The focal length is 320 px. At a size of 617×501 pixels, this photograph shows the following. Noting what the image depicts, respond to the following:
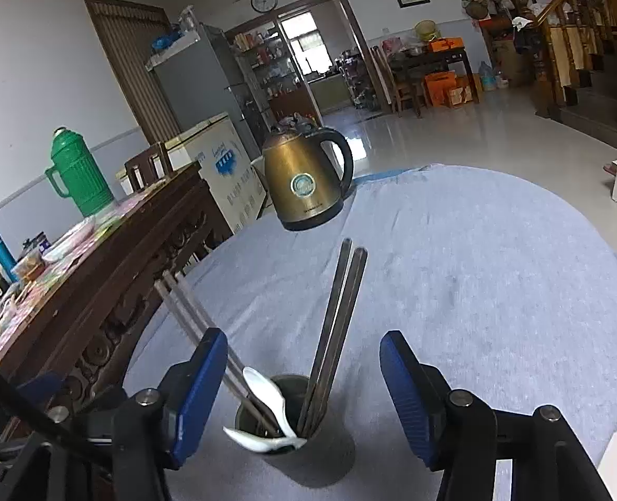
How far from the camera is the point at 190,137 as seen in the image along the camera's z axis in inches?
70.32

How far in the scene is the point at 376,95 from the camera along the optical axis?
426.0 centimetres

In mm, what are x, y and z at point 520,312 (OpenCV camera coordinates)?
(258, 76, 325)

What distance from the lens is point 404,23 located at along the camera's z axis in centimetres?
359.9

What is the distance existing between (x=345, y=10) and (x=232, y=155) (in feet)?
10.27

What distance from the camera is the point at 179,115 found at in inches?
110.81

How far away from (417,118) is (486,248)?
11.878ft

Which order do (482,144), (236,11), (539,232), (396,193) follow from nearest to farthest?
(539,232) < (396,193) < (482,144) < (236,11)

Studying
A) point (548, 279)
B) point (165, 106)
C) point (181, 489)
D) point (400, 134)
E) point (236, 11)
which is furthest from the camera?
point (236, 11)

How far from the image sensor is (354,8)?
11.731 feet

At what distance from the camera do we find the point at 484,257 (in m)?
0.43

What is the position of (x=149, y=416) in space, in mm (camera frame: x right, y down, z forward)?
(-45, 48, 75)

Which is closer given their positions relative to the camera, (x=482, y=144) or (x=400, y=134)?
(x=482, y=144)

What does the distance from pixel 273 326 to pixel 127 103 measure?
2.62 m

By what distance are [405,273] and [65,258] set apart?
0.76m

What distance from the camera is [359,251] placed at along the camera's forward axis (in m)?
0.18

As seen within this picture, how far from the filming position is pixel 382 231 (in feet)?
1.95

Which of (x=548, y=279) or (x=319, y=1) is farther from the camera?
(x=319, y=1)

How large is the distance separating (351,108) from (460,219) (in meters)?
4.71

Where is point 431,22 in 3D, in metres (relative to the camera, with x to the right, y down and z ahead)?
(1.719, -3.131, 3.377)

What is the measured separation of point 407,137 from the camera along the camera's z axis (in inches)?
119.49

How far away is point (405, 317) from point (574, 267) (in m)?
0.26

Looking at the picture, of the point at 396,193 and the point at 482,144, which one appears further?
the point at 482,144
